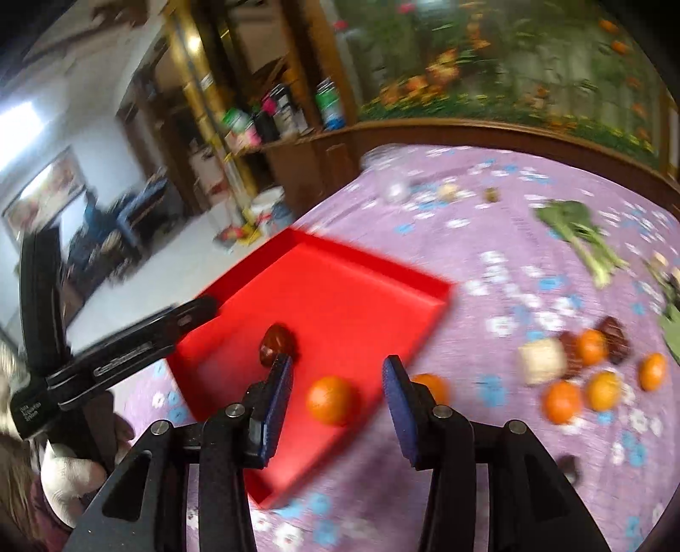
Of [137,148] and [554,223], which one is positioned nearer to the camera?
[554,223]

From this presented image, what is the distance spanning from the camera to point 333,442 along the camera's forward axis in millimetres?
145

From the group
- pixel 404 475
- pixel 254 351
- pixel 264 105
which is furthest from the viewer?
pixel 264 105

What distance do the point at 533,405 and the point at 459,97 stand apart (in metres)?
1.354

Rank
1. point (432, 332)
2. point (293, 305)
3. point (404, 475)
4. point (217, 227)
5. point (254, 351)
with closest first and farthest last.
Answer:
1. point (404, 475)
2. point (432, 332)
3. point (254, 351)
4. point (293, 305)
5. point (217, 227)

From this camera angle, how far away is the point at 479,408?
16.0cm

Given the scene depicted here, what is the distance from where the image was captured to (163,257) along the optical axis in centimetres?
259.4

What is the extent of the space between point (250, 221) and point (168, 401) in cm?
210.1

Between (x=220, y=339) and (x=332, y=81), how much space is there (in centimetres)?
146.5

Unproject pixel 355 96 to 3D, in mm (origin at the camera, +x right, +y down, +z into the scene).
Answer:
(112, -1110, 1161)

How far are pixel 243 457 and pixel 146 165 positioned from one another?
514.3cm

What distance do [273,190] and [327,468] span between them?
2.110 m

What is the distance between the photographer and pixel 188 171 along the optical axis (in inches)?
115.65

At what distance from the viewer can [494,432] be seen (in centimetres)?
6.6

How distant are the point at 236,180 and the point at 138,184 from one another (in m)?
3.182

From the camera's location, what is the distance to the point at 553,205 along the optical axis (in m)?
0.271

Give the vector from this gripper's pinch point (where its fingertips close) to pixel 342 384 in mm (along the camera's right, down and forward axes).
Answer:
(3, 27, 43)

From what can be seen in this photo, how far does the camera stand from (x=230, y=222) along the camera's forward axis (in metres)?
2.196

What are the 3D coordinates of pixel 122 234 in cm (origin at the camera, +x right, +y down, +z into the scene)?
(-274.8, -75.3, 245.6)

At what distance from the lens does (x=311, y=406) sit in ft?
0.564

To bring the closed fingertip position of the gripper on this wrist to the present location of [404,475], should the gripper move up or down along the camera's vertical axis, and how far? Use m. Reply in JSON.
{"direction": "down", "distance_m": 0.088}

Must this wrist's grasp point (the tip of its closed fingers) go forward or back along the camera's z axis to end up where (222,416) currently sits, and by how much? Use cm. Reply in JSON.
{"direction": "back", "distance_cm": 5.8}

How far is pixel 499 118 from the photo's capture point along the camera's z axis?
2.756 feet

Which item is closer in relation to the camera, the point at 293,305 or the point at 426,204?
the point at 293,305

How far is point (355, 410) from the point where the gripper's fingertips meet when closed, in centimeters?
6.2

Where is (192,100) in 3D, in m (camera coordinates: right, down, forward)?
(-1.240, -1.661, 1.533)
